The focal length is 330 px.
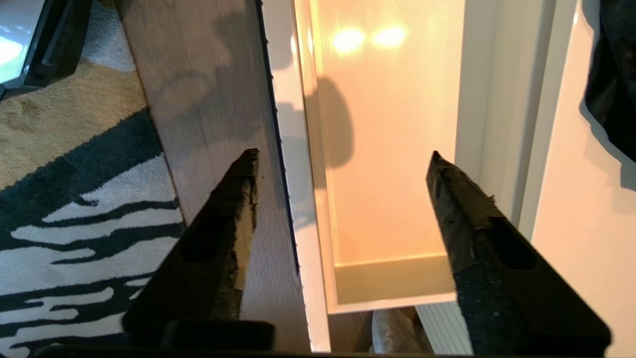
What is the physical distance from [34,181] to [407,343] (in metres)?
0.863

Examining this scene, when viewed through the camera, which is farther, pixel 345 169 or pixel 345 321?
pixel 345 321

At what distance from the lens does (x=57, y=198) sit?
0.665m

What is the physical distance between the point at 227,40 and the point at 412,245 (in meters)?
0.458

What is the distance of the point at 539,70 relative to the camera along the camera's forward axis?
0.783 ft

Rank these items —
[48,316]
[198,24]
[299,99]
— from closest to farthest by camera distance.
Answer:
[299,99] < [198,24] < [48,316]

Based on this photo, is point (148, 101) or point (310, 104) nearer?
point (310, 104)

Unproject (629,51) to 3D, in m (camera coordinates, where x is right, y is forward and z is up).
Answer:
(0.185, 0.198, 0.076)

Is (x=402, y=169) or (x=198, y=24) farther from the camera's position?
(x=198, y=24)

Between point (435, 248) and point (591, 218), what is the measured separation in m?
0.173

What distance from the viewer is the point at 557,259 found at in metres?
0.276

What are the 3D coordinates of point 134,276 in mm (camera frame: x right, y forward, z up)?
(-420, 751, -222)

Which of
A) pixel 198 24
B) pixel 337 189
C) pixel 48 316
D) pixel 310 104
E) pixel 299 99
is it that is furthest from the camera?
pixel 48 316

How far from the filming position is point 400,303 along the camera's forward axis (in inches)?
14.32

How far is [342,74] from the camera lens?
0.326m

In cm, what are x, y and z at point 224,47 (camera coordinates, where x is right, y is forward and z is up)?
(-16.5, 58.5, 23.2)

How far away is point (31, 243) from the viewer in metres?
0.699

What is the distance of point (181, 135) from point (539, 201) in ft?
1.938

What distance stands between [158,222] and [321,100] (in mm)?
530

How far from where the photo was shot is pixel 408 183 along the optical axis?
1.234 ft

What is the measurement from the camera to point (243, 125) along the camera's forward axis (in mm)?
641

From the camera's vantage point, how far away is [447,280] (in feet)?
1.228

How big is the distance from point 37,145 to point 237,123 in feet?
1.248
